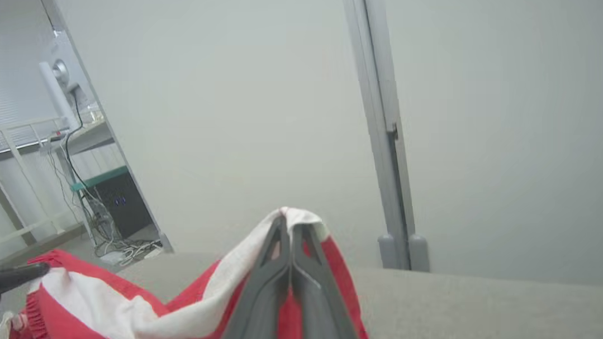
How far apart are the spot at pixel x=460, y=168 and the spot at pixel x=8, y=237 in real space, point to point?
About 3.359 meters.
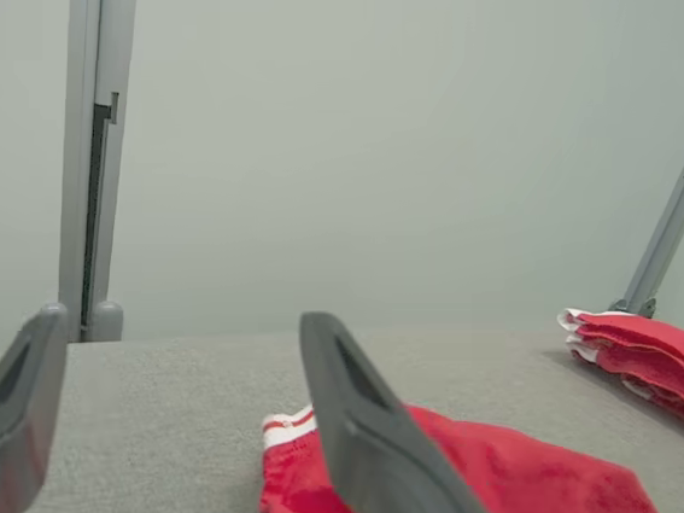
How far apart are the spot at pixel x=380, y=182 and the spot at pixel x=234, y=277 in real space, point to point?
About 0.247 meters.
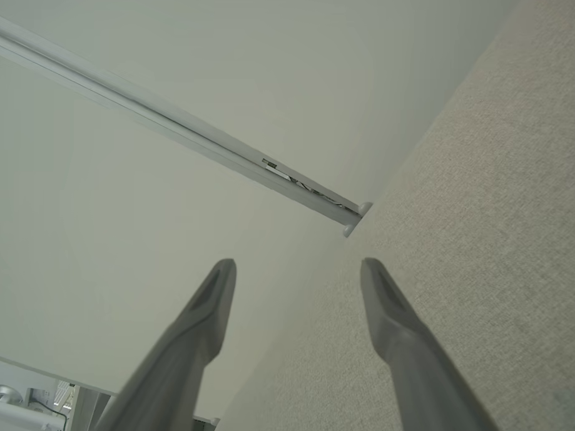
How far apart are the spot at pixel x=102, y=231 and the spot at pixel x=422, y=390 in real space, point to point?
About 0.915 meters.
